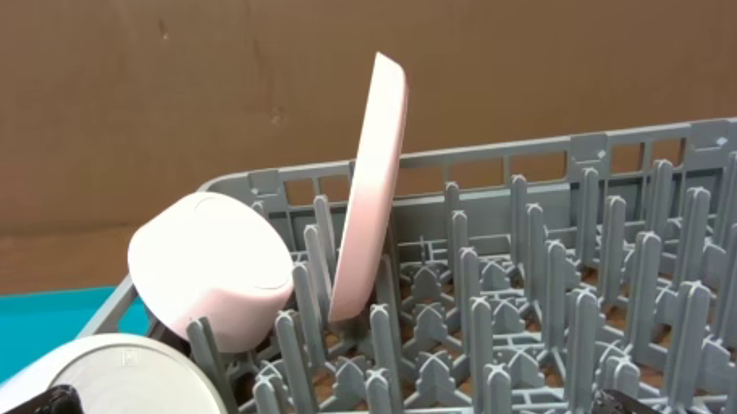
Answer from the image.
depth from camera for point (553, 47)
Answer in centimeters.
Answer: 54.7 cm
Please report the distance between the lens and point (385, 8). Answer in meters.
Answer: 0.540 m
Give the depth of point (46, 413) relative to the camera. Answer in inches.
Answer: 3.1 in
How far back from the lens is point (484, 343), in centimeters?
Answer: 28.6 cm
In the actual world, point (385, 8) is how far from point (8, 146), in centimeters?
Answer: 50.5 cm
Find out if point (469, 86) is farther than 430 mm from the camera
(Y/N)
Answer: Y
